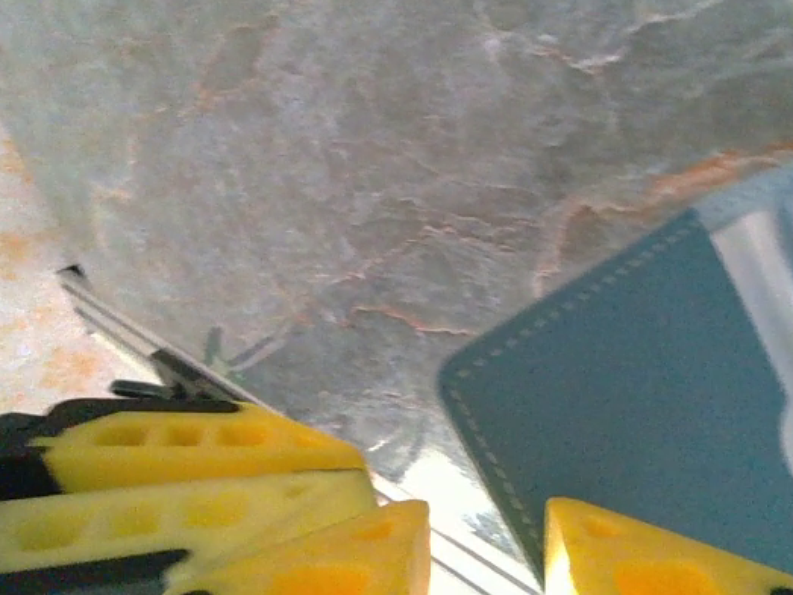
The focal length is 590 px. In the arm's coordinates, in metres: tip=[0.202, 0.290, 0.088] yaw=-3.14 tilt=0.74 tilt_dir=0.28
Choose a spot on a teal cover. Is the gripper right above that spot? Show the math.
Teal cover: at (646, 383)
Where the gripper would land: (504, 508)
Offset right in the image ≈ 0.007 m
Offset up in the image ≈ 0.009 m
Image right, in the arm's axes = (cos(yaw), sin(yaw)) = (cos(-3.14), sin(-3.14)) = (-1.000, -0.002)
Image up, in the arm's axes = (-sin(yaw), cos(yaw)) = (0.002, -1.000)
Move = offset right × image right + offset up × image up = 0.007 × (-1.000, -0.002) + 0.009 × (0.002, -1.000) = (-0.007, -0.009) m
Goal = tip + move = (0.202, 0.290) + (-0.007, -0.009) = (0.195, 0.281) m
Distance to move = √((-0.007)² + (-0.009)²) = 0.011 m
Lined up (within 0.02 m)? 0.011 < 0.02, so yes
